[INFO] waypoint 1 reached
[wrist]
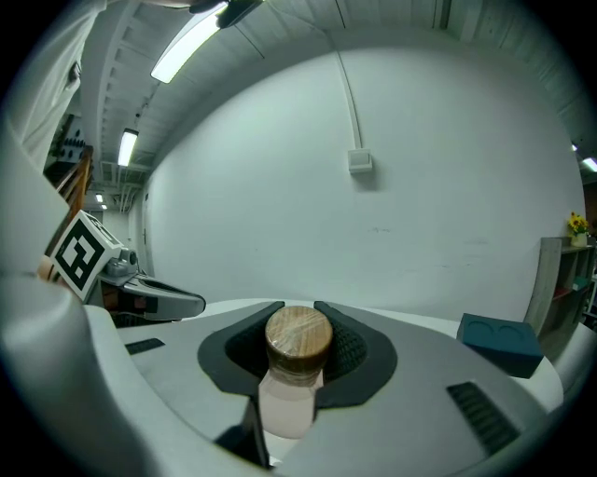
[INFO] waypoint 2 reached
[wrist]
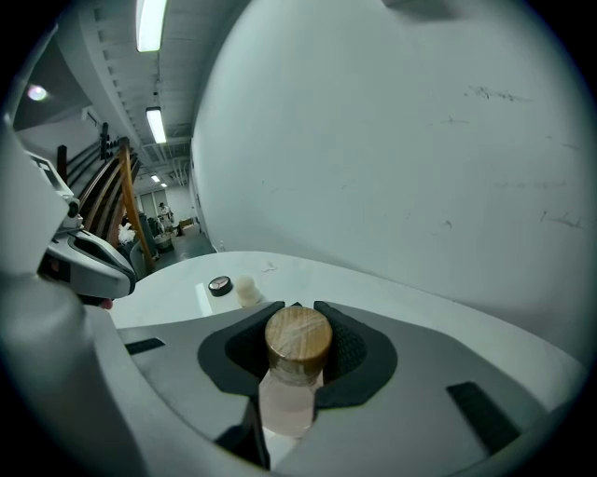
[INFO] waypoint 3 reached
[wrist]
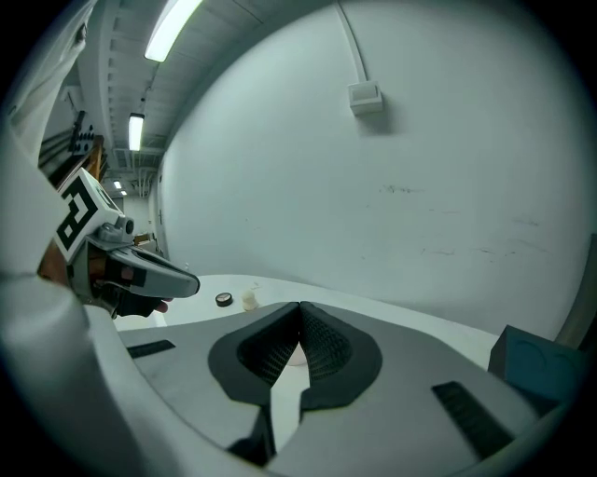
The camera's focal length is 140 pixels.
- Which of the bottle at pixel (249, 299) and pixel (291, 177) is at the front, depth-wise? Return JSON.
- {"estimate": "bottle at pixel (249, 299)"}
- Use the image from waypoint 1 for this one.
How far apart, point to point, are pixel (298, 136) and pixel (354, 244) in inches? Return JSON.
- {"estimate_in": 22}
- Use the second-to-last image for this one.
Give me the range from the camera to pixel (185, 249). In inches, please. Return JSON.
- {"estimate_in": 123}
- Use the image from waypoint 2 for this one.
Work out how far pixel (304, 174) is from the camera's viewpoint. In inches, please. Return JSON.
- {"estimate_in": 13}
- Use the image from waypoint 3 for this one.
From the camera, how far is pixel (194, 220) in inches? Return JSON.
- {"estimate_in": 41}
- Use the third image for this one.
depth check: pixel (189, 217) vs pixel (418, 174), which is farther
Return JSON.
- {"estimate": "pixel (189, 217)"}
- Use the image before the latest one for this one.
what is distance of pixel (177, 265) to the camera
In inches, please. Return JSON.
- {"estimate_in": 16}
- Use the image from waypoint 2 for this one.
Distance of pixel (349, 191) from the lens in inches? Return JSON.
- {"estimate_in": 10}
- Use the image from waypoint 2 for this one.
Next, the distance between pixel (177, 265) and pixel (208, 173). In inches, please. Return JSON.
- {"estimate_in": 48}
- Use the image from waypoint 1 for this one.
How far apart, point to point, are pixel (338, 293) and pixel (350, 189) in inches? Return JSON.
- {"estimate_in": 17}
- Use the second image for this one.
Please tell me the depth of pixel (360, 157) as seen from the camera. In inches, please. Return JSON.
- {"estimate_in": 9}
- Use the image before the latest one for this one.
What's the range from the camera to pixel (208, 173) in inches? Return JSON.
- {"estimate_in": 48}
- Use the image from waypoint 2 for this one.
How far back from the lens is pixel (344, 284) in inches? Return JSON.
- {"estimate_in": 11}
